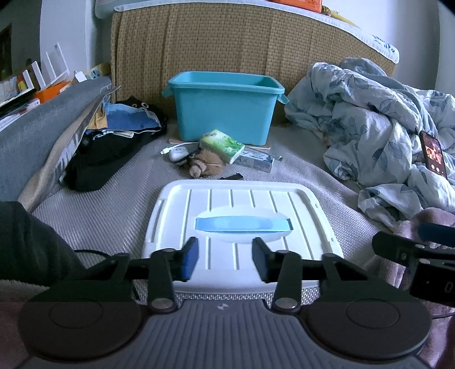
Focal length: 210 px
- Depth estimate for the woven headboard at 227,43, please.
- Approx. 565 millimetres
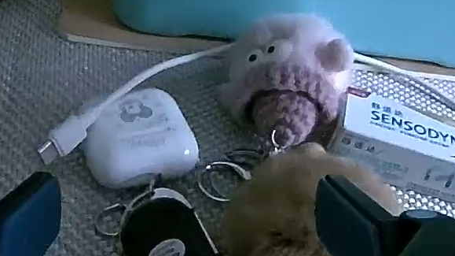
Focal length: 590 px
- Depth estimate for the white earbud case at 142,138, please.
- Approx. 218 millimetres
